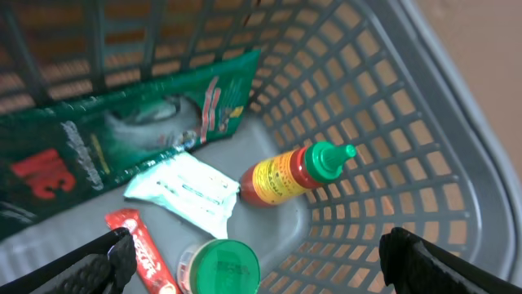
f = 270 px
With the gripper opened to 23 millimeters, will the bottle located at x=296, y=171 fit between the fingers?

no

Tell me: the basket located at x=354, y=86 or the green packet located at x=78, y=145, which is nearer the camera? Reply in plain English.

The green packet is closer to the camera.

